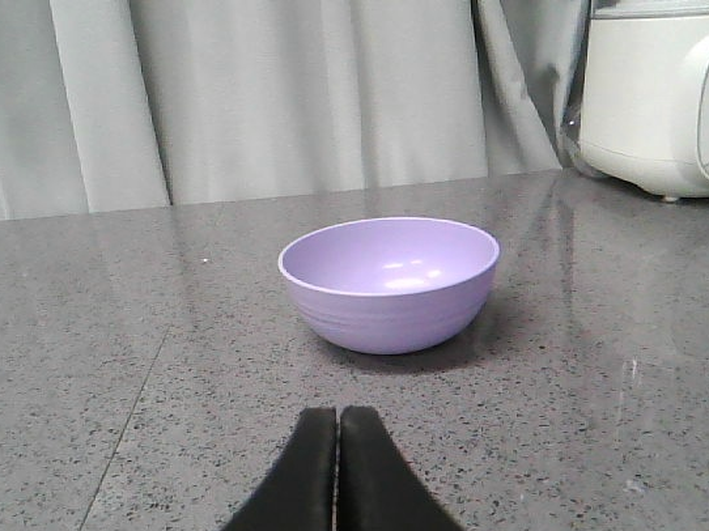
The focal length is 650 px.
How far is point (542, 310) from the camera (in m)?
0.434
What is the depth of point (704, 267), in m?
0.480
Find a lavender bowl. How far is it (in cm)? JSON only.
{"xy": [359, 267], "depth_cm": 44.8}
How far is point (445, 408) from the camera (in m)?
0.339
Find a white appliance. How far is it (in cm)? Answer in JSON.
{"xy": [670, 98], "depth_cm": 57.0}
